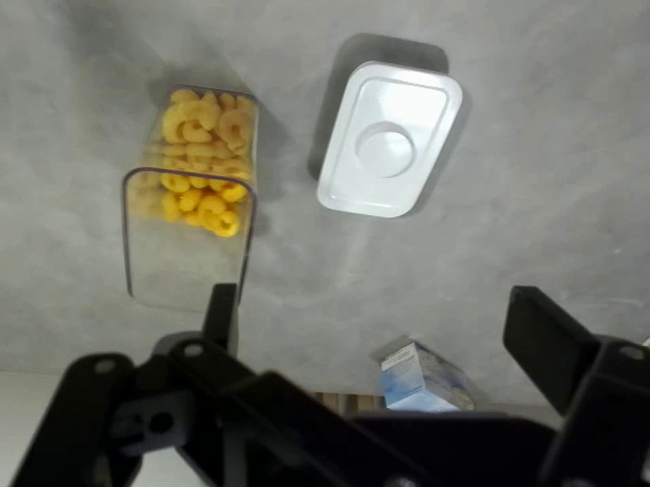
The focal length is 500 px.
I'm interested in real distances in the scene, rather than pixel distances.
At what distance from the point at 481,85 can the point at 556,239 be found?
0.780ft

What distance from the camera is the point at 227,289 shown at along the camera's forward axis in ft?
0.474

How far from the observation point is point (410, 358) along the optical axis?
0.732 m

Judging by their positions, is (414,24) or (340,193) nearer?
(414,24)

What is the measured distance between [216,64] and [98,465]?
0.438 m

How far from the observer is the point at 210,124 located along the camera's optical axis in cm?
44.9

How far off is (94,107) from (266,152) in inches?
6.98

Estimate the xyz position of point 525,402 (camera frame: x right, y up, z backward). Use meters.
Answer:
(0.337, -0.271, -0.873)

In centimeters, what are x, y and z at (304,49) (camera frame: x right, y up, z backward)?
(-1.9, 17.8, -45.6)

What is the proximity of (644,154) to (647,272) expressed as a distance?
0.194 metres

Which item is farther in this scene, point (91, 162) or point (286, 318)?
point (286, 318)

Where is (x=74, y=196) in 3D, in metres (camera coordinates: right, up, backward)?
(-0.288, 0.054, -0.549)

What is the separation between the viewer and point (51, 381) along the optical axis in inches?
32.49

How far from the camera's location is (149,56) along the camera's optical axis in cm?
44.7

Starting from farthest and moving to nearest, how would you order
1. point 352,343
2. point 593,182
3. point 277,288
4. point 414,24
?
point 352,343 → point 277,288 → point 593,182 → point 414,24

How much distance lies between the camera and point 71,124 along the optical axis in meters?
0.488

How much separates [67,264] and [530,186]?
1.863ft

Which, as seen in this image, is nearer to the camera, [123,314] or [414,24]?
[414,24]

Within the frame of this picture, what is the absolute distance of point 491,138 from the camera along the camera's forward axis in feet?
1.713

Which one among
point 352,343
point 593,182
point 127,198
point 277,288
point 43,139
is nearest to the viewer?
point 127,198

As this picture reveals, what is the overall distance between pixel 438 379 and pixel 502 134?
364 mm

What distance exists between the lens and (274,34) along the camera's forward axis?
44.5cm

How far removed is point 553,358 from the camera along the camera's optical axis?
0.137m
